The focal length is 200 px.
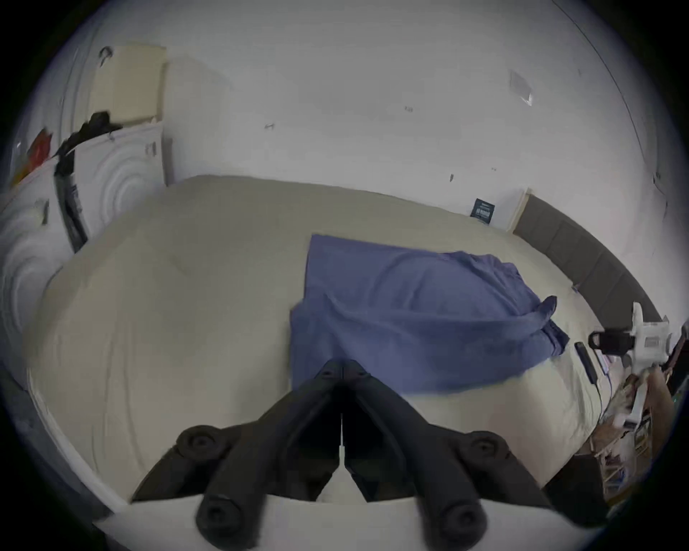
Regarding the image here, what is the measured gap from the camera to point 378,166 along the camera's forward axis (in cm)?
91.2

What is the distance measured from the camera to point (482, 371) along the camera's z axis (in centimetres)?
23.6

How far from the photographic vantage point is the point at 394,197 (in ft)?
3.084

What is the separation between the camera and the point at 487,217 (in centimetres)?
107.8

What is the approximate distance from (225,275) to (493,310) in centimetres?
51.6

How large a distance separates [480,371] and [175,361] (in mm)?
411

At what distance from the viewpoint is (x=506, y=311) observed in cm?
35.5

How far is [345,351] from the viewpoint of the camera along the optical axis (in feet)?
0.789

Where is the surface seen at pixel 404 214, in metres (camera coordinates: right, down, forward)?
(0.230, -0.239, 0.740)

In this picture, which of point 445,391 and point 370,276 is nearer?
point 445,391

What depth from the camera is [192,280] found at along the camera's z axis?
28.2cm

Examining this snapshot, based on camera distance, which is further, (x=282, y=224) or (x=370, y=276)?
(x=282, y=224)

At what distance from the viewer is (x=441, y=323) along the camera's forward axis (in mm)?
295

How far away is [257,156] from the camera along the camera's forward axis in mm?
842

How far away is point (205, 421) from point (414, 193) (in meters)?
1.165

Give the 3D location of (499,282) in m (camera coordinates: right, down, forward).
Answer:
(0.387, 0.016, 0.416)

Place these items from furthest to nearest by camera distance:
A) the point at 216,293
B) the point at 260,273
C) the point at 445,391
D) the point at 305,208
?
the point at 305,208, the point at 260,273, the point at 216,293, the point at 445,391

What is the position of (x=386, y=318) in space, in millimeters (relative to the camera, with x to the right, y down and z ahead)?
(62, 62, 294)

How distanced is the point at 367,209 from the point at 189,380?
0.683 metres

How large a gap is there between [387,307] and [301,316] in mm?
131

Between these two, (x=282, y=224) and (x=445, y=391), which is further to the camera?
(x=282, y=224)

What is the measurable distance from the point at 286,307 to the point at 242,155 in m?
0.958

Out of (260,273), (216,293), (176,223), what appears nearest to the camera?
(216,293)
